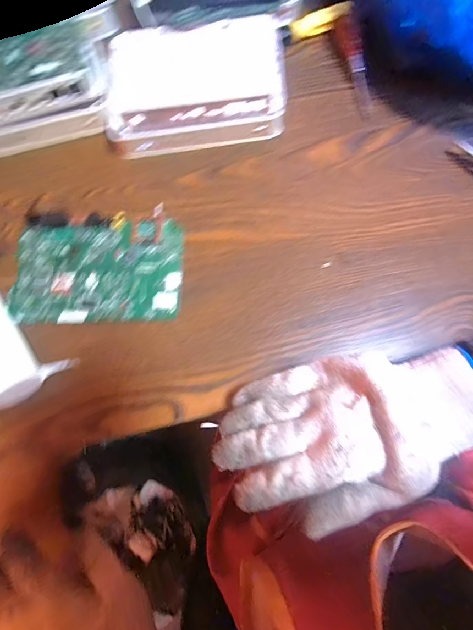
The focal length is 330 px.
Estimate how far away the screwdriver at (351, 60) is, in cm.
38.3
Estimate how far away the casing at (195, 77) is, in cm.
36.0
